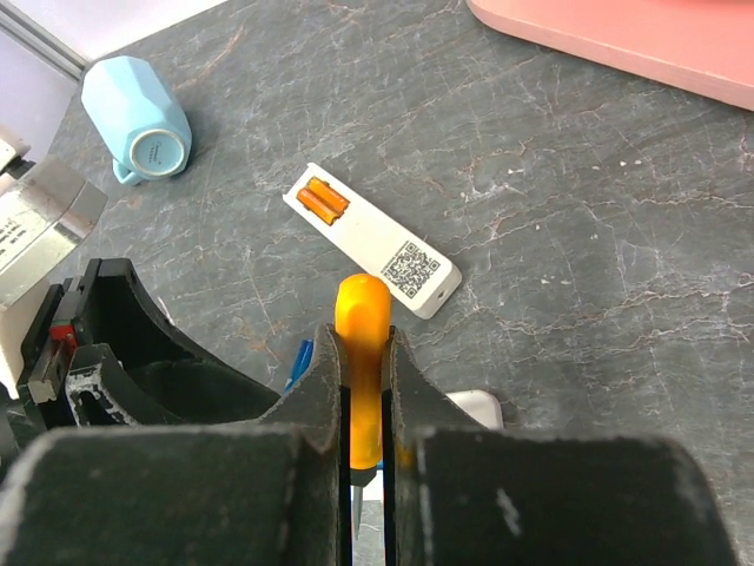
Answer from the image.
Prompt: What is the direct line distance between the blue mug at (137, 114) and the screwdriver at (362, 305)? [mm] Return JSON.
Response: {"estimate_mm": 370}

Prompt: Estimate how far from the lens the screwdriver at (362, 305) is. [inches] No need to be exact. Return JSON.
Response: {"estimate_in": 5}

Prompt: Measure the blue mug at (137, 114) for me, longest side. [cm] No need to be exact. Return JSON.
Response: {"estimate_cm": 12}

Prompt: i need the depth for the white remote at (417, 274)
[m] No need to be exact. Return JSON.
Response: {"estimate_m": 0.26}

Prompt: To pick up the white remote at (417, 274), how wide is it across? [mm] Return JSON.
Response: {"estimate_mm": 33}

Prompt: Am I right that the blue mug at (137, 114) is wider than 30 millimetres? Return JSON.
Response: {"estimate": true}

